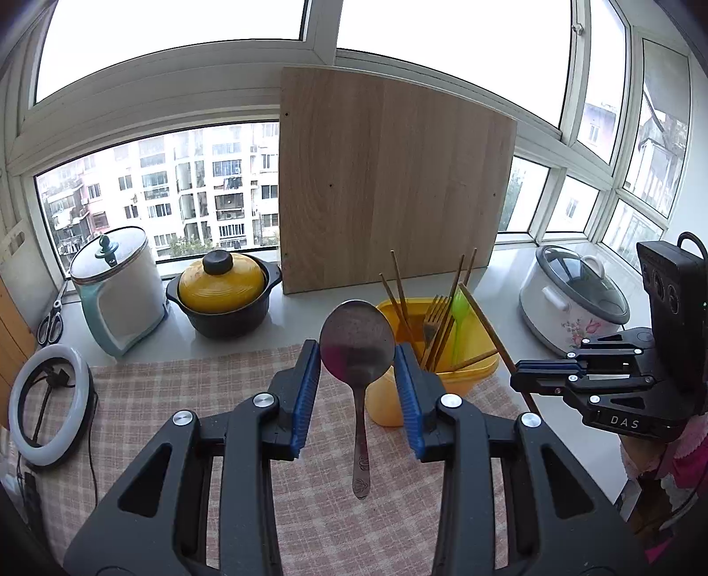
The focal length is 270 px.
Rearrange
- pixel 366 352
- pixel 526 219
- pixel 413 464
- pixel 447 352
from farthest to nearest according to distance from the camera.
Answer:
pixel 526 219 > pixel 447 352 > pixel 413 464 > pixel 366 352

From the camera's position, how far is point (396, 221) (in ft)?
1.740

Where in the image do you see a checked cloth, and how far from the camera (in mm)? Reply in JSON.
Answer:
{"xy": [177, 399], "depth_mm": 300}

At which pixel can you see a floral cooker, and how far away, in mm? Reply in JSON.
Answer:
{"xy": [571, 297], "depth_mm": 376}

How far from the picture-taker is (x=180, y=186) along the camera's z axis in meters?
0.445

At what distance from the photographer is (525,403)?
1.157ft

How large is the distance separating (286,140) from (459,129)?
34.9cm

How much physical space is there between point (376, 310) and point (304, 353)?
37 millimetres

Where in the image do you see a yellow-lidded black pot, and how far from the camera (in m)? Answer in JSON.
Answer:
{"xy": [224, 297], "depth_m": 0.364}

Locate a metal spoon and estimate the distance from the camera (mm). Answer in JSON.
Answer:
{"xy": [356, 346], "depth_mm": 118}

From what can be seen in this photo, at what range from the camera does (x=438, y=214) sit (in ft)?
1.833

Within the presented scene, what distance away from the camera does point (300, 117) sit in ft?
1.212

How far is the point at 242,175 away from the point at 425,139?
0.367 m

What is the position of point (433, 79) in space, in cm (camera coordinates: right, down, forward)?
(17.1, -43.8, 46.2)

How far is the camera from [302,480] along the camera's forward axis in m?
0.252

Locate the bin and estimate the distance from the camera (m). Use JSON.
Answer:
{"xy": [469, 350], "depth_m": 0.323}

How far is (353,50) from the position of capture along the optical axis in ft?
1.280

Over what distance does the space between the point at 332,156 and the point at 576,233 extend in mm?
1442

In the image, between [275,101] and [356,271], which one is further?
[356,271]

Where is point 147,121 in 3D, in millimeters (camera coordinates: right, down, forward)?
(-345, -263, 294)

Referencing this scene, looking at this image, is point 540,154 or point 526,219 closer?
point 540,154

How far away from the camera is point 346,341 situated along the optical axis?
11.8 cm

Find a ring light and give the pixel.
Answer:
(47, 406)
